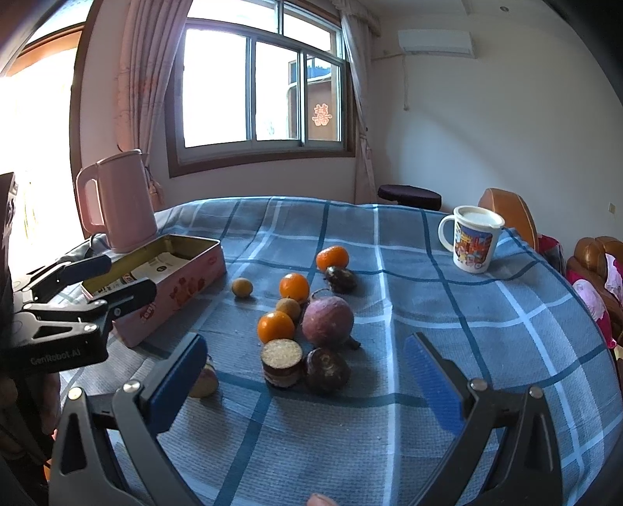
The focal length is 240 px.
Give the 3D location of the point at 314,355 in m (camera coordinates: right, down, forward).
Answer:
(0.008, 0.072, 0.185)

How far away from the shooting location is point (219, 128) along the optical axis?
1.286 m

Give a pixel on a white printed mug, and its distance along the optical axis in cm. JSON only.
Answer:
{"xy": [472, 241], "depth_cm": 31.4}

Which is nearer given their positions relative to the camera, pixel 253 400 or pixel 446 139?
pixel 253 400

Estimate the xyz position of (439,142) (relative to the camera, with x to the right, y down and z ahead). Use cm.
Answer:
(137.6, -126.5, 189.7)

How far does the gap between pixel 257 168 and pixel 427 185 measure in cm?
177.7

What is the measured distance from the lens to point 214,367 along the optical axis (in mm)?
197

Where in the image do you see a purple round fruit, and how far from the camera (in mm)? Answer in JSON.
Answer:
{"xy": [328, 320], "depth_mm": 198}

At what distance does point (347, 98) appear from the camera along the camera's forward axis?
1.977 m

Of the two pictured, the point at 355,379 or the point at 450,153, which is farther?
the point at 450,153

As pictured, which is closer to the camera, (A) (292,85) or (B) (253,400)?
(B) (253,400)

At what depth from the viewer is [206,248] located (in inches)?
14.25

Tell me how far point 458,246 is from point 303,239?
0.286m

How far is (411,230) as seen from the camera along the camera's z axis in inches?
17.04

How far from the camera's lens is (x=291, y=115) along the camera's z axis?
5.512 feet

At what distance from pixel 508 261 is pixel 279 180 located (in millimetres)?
1617

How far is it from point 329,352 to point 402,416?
0.082m

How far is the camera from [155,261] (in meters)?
0.374

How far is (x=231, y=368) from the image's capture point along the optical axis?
0.197m

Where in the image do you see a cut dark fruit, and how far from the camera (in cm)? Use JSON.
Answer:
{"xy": [282, 359], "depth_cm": 17.5}
